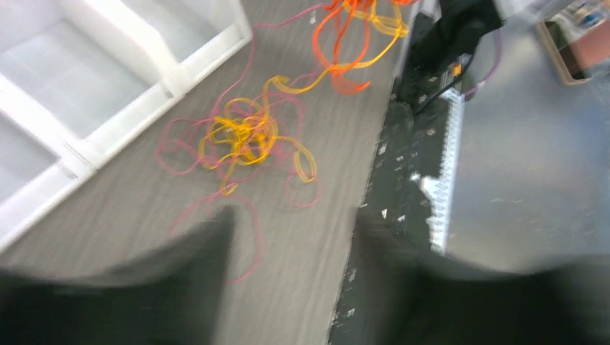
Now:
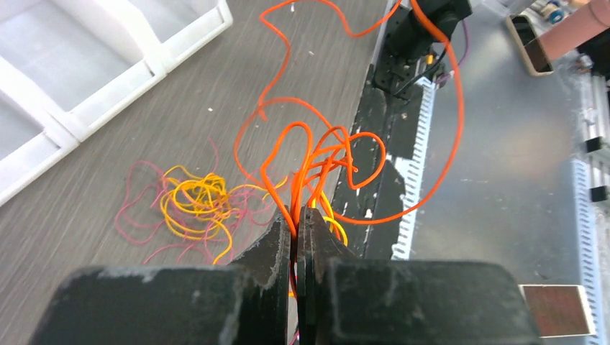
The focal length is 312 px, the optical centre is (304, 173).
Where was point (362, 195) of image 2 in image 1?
[389, 218]
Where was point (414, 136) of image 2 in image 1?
[441, 155]
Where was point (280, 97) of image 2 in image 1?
[302, 115]
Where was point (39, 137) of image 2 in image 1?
[54, 168]
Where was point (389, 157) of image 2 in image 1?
[415, 178]
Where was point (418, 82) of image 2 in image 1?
[444, 95]
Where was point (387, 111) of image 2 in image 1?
[413, 127]
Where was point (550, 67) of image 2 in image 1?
[584, 75]
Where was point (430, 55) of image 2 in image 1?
[457, 66]
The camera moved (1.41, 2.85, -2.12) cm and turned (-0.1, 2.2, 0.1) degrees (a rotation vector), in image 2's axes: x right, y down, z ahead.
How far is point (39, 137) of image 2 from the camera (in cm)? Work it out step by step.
Same point in image 1: (54, 168)
Lens distortion: small
With the camera's turn undone = (54, 168) rotated by (0.1, -2.2, -0.1) degrees = (34, 168)
Parallax in y = 168 - 137 = 31 px
Pixels from centre = 168 - 173 = -5 px
Depth = (focal length × move down - pixels from centre × move ahead) / parallax = (312 × 2.85 - (-5) × (-2.12)) / 31 = (889.2 - 10.6) / 31 = 878.6 / 31 = 28.3 cm
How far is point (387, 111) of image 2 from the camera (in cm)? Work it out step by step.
Same point in image 1: (413, 127)
Lens distortion: small
With the camera's turn undone = (413, 127) rotated by (0.1, -2.2, -0.1) degrees = (400, 127)
Parallax in y = 127 - 111 = 16 px
Pixels from centre = 127 - 173 = -46 px
Depth = (focal length × move down - pixels from centre × move ahead) / parallax = (312 × 2.85 - (-46) × (-2.12)) / 16 = (889.2 - 97.52) / 16 = 791.68 / 16 = 49.5 cm
